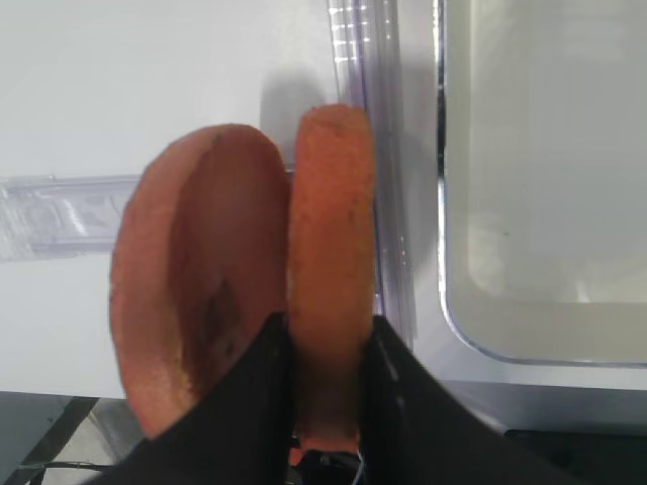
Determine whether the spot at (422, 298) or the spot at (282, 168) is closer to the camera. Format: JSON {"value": "spot at (282, 168)"}
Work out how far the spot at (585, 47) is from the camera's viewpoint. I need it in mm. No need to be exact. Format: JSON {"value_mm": 153}
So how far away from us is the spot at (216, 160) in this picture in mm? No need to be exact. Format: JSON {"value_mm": 127}
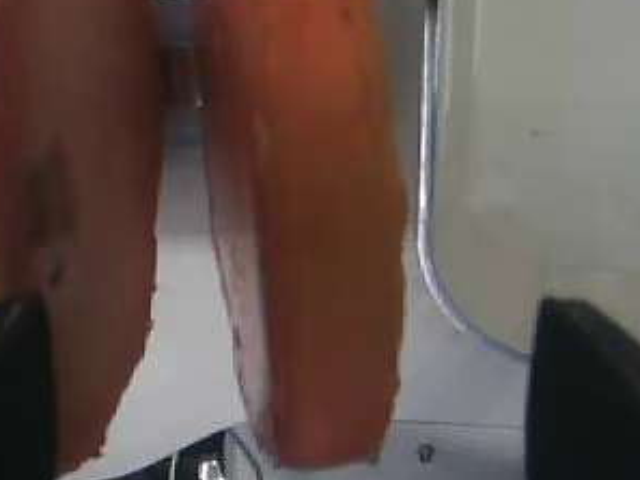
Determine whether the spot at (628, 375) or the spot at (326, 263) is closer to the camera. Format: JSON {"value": "spot at (628, 375)"}
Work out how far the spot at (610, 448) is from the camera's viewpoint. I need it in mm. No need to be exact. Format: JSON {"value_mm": 97}
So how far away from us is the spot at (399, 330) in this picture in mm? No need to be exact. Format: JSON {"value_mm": 139}
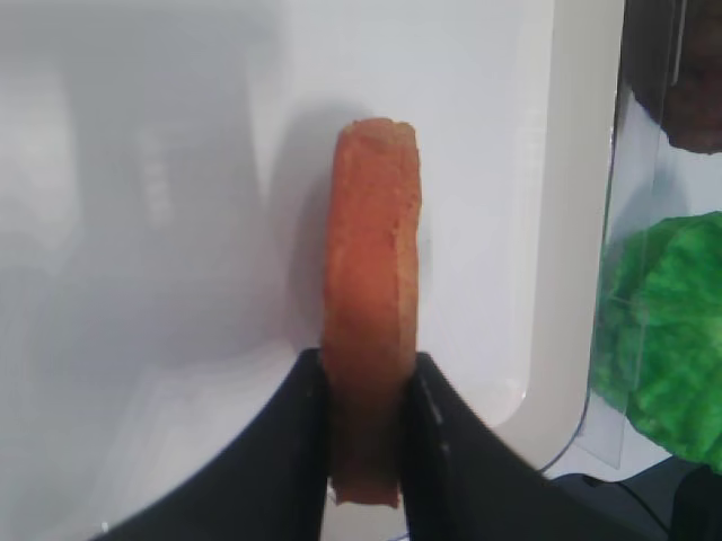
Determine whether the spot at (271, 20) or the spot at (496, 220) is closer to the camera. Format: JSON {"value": "spot at (271, 20)"}
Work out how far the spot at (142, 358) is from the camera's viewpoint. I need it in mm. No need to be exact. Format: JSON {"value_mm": 163}
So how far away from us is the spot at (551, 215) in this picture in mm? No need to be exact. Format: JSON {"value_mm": 222}
